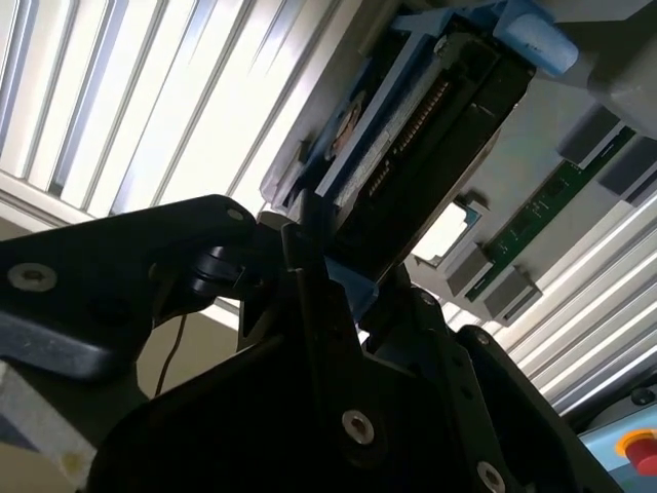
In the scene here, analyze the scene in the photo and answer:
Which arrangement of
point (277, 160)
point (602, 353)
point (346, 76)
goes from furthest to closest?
point (602, 353) → point (277, 160) → point (346, 76)

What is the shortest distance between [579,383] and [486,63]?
356 millimetres

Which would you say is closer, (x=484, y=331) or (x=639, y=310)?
(x=484, y=331)

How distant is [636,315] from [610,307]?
0.027m

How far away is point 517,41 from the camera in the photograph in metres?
0.103

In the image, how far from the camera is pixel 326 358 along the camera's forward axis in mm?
74

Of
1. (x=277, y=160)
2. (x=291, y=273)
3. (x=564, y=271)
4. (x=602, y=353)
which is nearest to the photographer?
(x=291, y=273)

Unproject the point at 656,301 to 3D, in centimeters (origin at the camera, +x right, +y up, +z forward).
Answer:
(25.6, -4.3, 31.3)

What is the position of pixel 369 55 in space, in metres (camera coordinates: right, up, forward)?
(0.022, 0.100, 0.213)

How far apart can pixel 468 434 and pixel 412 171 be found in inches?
2.63

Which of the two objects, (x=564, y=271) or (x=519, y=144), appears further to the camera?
(x=564, y=271)

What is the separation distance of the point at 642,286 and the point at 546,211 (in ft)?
0.425

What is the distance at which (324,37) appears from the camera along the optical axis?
0.224 metres

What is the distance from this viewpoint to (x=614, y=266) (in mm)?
297

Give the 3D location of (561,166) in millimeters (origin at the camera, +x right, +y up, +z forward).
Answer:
(146, 49, 251)

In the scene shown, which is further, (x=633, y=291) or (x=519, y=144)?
(x=633, y=291)

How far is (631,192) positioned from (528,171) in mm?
59

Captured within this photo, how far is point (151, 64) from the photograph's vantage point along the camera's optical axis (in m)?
0.232

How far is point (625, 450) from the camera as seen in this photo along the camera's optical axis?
33.0 centimetres

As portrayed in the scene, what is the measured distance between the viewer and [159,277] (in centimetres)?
8.7

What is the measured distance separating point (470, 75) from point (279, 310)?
0.254 feet

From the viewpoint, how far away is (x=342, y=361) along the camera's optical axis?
0.246ft

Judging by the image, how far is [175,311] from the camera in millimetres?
96
